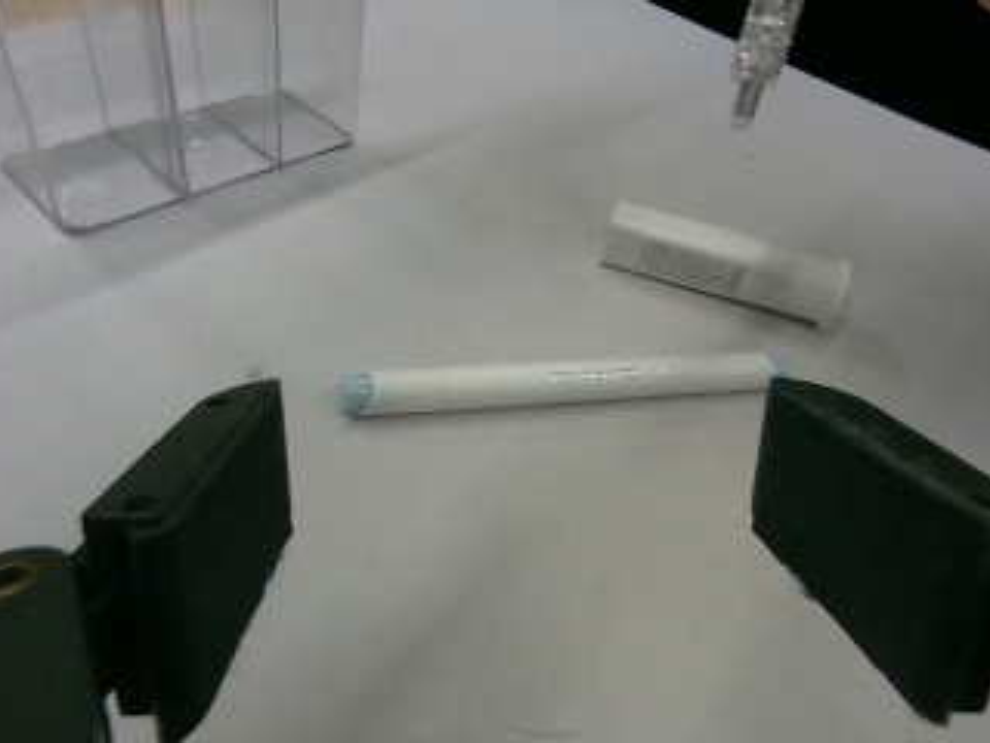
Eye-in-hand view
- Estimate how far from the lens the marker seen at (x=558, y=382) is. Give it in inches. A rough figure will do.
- 8 inches
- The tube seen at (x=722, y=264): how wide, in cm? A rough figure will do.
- 2 centimeters
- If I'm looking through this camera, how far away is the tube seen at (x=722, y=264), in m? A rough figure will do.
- 0.25 meters
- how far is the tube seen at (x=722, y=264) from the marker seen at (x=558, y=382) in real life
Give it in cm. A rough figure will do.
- 9 centimeters
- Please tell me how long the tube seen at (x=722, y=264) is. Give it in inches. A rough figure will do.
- 3 inches
